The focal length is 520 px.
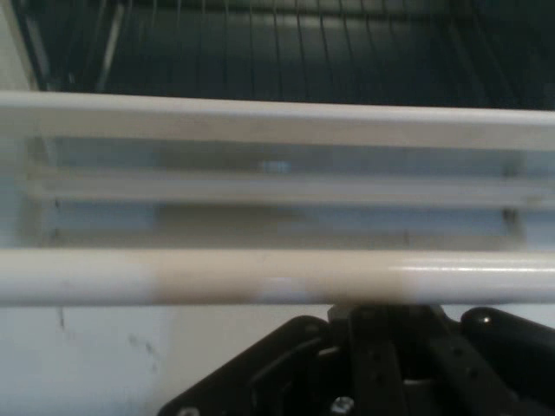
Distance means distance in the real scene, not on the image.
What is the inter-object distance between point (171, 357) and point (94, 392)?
0.162 ft

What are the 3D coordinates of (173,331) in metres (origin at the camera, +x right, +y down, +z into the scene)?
(-0.071, 0.084, 0.354)

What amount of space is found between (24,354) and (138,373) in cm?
7.2

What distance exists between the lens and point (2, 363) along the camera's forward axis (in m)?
0.331

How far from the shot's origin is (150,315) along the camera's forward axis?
0.359 meters

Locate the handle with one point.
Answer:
(216, 276)

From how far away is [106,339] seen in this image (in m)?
0.347

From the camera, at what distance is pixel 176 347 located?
0.348 metres

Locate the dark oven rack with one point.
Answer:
(303, 52)

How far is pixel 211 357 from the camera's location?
0.347m

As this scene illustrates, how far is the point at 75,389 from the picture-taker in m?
0.328

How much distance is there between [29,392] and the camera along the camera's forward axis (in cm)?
32.5

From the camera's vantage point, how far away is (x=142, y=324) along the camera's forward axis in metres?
0.355

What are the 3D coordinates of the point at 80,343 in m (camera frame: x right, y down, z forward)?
(-0.129, 0.089, 0.344)
